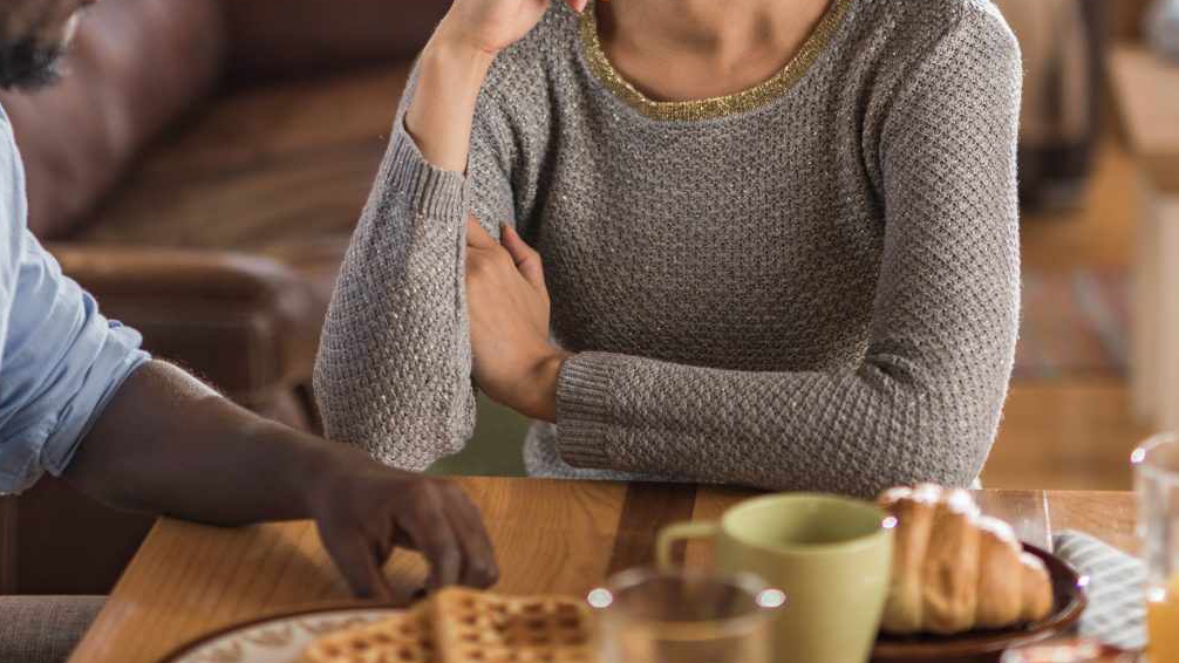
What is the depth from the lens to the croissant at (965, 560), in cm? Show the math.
Opposite edges: (885, 600), (1054, 599)
Actual span across the line of sight ≈ 8.0 cm
Span in the image = √((1054 − 885)² + (600 − 599)²) = 169 px
Focal length ≈ 2530 px
Distance = focal length × actual span ÷ span in the image = 2530 × 8.0 ÷ 169 = 119.8 cm
